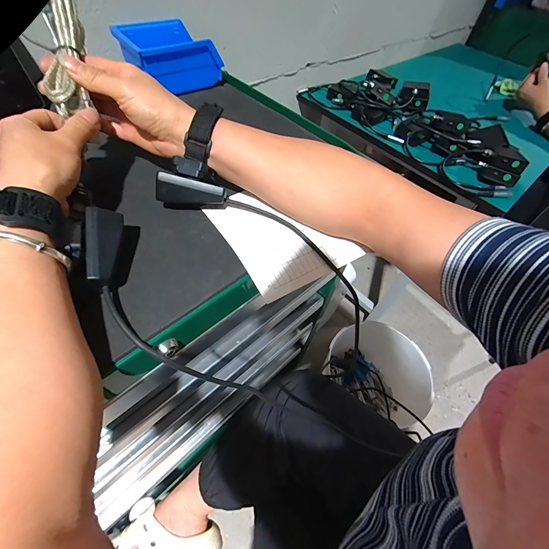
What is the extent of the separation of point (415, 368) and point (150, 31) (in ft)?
3.27

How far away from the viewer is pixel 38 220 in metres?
0.20

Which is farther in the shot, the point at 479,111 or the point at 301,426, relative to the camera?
the point at 479,111

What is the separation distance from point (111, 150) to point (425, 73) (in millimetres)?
1109

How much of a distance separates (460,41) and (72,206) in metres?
1.78

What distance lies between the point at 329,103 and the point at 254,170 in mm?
656

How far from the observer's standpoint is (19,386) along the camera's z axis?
0.506ft

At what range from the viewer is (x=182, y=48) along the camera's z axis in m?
0.44

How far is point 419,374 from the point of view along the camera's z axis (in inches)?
33.01

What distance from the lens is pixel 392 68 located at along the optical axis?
926mm

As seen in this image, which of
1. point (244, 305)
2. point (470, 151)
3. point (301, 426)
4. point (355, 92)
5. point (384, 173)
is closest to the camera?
point (384, 173)

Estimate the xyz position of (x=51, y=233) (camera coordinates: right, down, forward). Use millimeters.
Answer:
(-163, -30, 210)

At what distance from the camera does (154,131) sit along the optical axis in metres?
0.29

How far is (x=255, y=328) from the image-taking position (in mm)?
415

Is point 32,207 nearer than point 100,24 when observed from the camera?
Yes

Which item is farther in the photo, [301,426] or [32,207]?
[301,426]

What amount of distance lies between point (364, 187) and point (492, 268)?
12.7cm

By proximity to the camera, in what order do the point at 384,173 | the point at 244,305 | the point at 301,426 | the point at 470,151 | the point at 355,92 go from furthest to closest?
1. the point at 355,92
2. the point at 470,151
3. the point at 301,426
4. the point at 244,305
5. the point at 384,173

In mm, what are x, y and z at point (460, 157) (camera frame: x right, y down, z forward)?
(424, -267, 654)

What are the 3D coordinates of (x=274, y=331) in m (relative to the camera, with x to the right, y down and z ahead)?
(0.000, 0.103, 0.521)

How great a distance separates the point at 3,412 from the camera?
0.477 feet

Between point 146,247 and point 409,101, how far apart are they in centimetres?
85.2

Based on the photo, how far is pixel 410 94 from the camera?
79.5 cm
